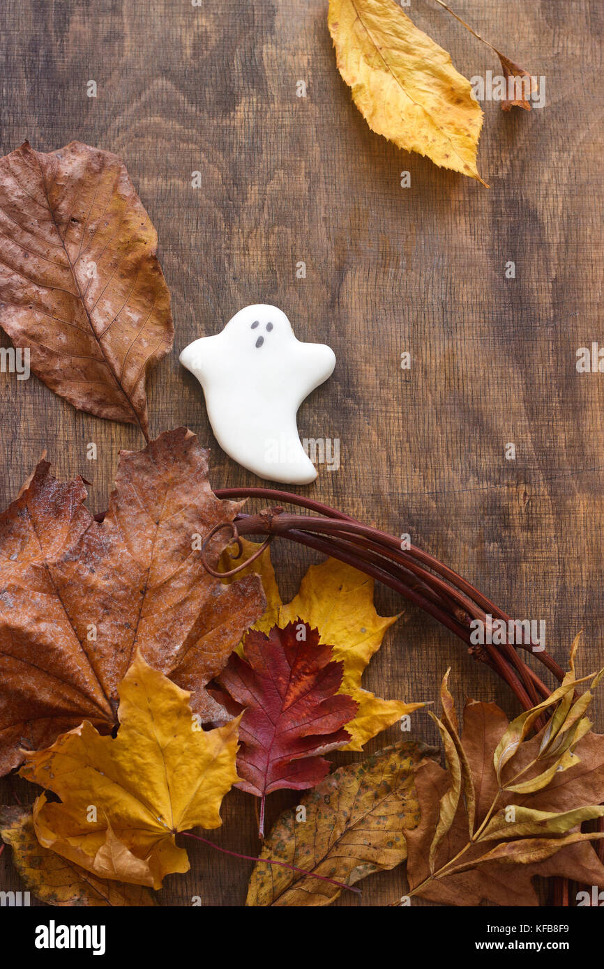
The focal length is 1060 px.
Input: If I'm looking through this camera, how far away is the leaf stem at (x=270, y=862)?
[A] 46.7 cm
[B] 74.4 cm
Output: [A]
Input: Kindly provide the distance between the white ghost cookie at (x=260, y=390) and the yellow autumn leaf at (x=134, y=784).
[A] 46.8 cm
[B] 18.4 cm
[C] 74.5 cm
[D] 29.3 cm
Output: [B]
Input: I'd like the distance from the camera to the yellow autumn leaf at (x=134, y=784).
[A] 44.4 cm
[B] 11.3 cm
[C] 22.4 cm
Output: [A]
